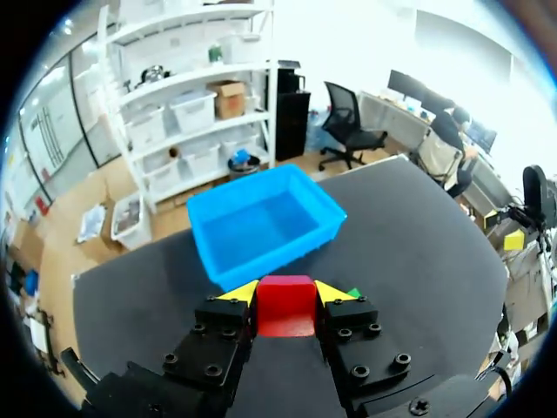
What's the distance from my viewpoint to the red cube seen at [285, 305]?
About 9 cm

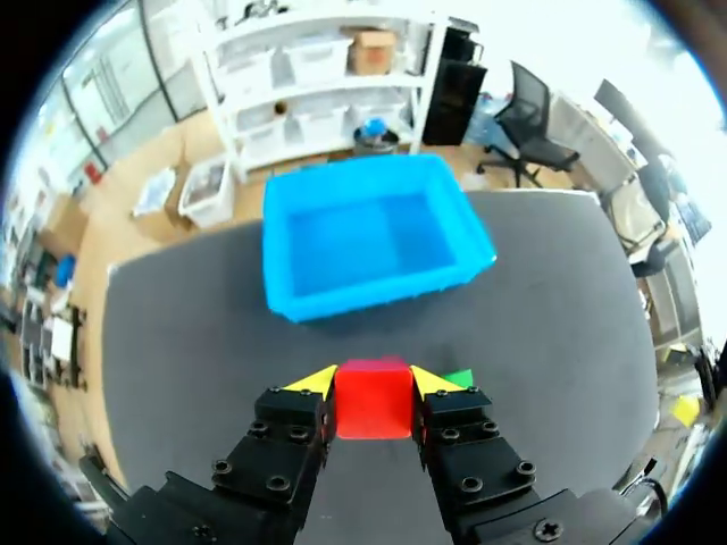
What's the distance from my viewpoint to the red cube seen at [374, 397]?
About 9 cm

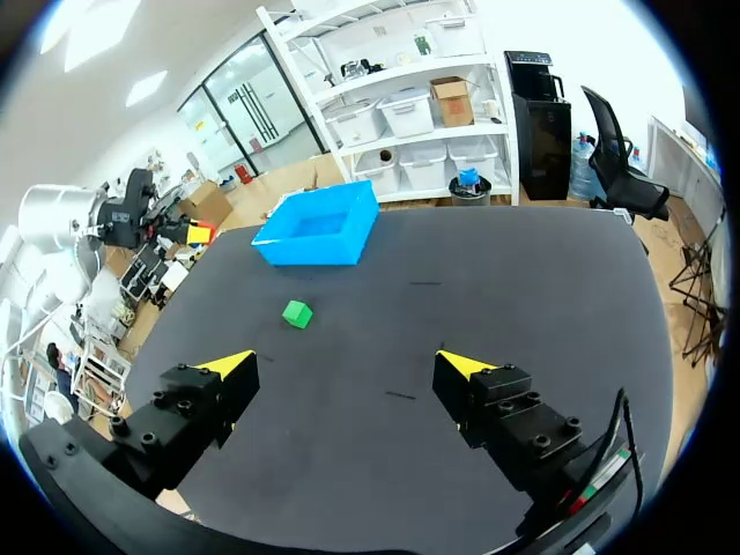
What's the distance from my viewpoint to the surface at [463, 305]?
About 29 cm

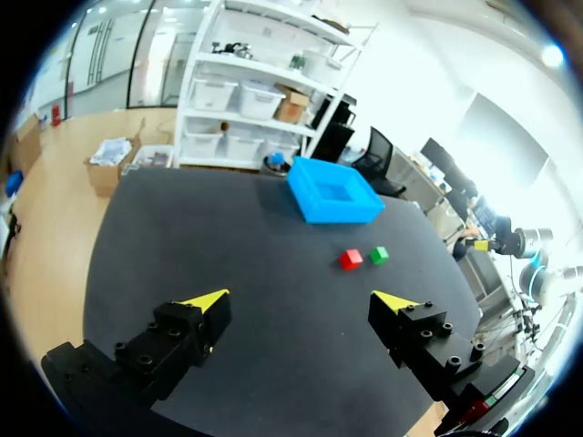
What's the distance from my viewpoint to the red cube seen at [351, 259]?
About 36 cm

